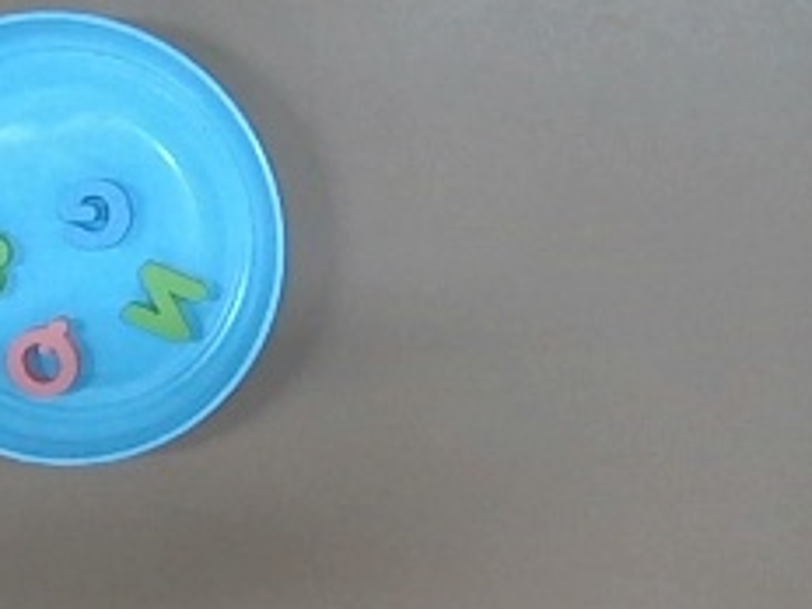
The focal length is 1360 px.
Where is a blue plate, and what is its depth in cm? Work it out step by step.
Location: (57, 197)
Endpoints: (57, 15), (57, 463)
Apparent size = 463 − 15 = 448 px
Real size ≈ 19.7 cm
Depth = focal length × real size ÷ apparent size = 1360 × 19.7 ÷ 448 = 59.8 cm
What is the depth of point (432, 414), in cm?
62.5
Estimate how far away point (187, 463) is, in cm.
63.3
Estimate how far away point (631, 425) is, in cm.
62.3
